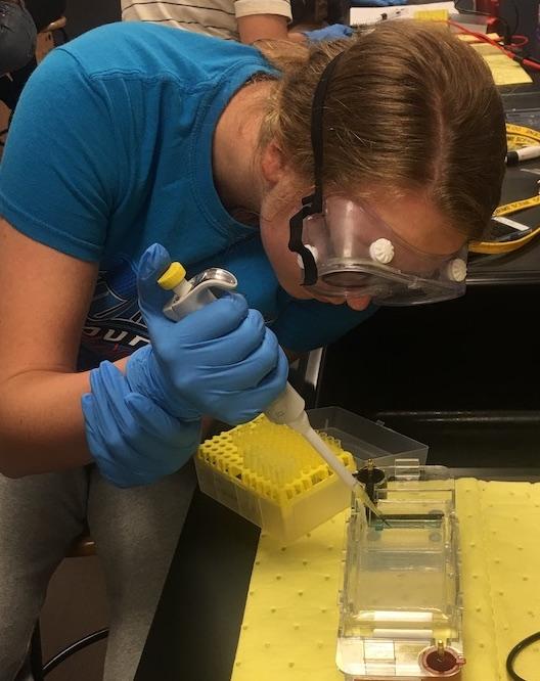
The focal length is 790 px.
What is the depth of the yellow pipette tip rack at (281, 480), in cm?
92.8
